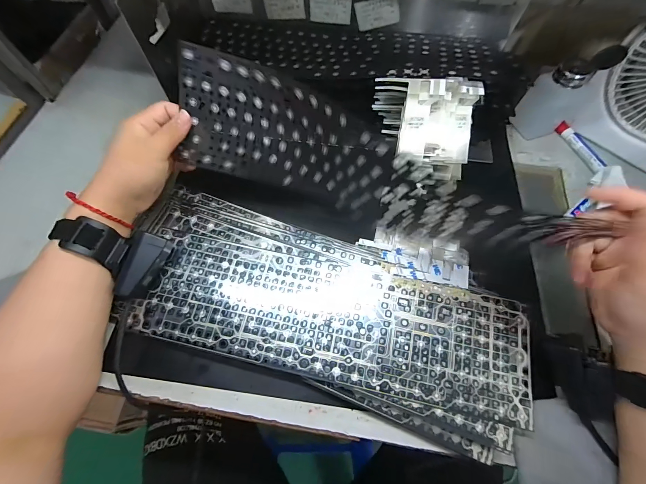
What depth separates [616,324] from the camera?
0.26 metres

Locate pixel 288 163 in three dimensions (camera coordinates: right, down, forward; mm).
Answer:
(-40, -90, 351)

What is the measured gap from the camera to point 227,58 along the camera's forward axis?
12.18 inches

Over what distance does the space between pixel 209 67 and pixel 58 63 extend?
46.9cm

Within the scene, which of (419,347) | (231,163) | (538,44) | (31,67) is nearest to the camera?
(419,347)

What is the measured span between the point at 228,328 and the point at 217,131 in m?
0.22

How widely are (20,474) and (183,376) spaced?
13.1cm

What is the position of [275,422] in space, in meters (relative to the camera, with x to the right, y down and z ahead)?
(-0.047, 0.181, 0.302)

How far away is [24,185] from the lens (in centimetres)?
45.3

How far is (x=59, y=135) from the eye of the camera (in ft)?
1.59

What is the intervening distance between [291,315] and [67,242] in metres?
0.23

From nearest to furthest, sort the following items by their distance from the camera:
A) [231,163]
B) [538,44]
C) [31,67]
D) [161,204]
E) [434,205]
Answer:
[434,205], [231,163], [161,204], [31,67], [538,44]

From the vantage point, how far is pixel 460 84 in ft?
1.20

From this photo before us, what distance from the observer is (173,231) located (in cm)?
36.6

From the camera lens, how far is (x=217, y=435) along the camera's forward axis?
20.51 inches

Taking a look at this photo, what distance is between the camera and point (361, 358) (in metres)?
0.31

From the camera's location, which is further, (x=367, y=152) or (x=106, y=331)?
(x=106, y=331)

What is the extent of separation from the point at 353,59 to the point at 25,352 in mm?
486

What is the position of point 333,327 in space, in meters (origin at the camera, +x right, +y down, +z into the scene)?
(0.011, 0.090, 0.319)

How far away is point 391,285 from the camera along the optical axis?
1.104ft

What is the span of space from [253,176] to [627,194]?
353 mm

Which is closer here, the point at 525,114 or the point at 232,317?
the point at 232,317
